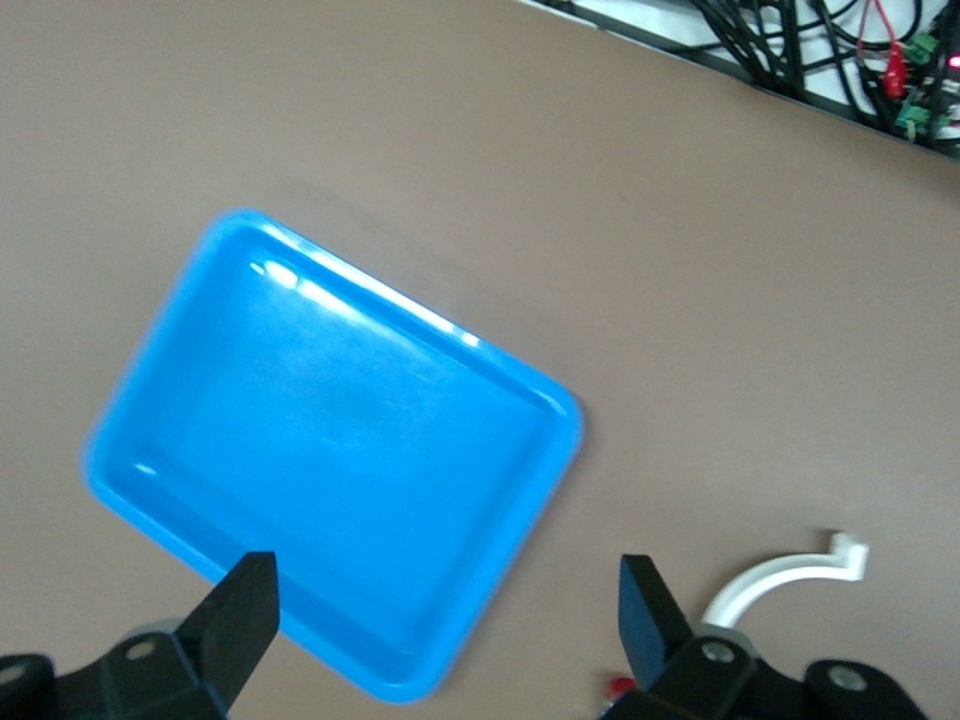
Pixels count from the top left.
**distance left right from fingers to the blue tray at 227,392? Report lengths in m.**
Left by 0.20 meters.

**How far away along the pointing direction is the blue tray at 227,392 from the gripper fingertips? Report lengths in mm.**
Around 314 millimeters.

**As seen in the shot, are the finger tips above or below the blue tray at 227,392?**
Below.

